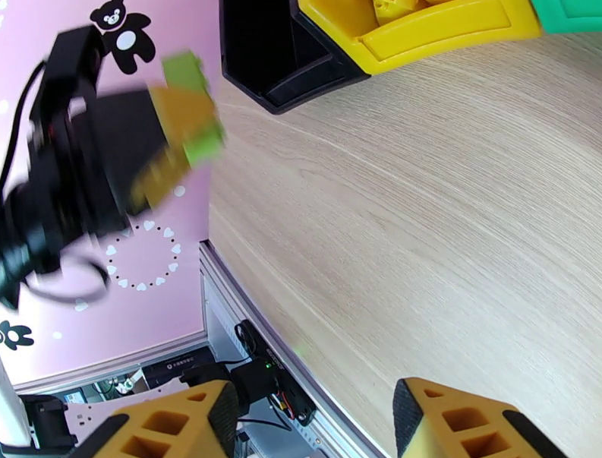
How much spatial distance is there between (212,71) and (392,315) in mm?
468

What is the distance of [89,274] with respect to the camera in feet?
1.724

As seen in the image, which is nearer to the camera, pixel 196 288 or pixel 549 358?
pixel 549 358

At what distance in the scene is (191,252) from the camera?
657 millimetres

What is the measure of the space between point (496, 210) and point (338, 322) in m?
0.200

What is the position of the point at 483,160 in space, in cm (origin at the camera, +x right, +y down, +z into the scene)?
(11.0, -4.2, 16.7)

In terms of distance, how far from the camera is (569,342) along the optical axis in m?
0.128

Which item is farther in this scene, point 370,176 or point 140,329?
point 140,329

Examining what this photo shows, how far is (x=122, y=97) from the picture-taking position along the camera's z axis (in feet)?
0.403

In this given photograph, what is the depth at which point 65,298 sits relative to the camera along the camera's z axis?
0.506 meters

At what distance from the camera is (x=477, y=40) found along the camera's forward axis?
122 millimetres

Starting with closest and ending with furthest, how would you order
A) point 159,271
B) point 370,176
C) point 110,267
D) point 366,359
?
point 370,176 → point 366,359 → point 110,267 → point 159,271

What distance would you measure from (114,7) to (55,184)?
1.392 ft

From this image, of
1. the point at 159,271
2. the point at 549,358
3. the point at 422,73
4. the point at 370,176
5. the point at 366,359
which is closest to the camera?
the point at 549,358

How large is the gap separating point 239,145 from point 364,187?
228mm

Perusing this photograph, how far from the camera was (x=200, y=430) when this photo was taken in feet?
0.196

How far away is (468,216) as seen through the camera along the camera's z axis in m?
0.184

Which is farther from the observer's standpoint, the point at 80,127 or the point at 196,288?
the point at 196,288

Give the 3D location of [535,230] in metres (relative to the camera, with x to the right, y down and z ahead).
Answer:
(0.135, 0.000, 0.146)

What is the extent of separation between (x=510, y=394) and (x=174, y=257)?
2.072ft

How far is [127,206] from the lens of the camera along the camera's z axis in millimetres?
129

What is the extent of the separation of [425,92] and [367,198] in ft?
0.326

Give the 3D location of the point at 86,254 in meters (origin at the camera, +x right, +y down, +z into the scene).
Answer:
(-0.413, 0.046, 0.506)
